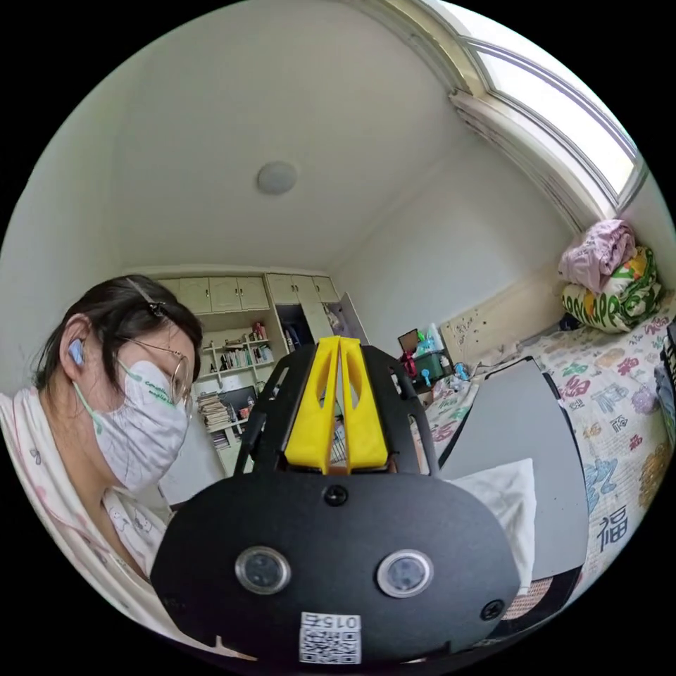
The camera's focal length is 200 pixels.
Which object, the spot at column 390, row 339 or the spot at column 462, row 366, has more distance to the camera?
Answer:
the spot at column 390, row 339
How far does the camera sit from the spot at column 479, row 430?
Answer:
0.86 metres
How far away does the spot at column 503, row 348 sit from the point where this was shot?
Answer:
2.02 metres
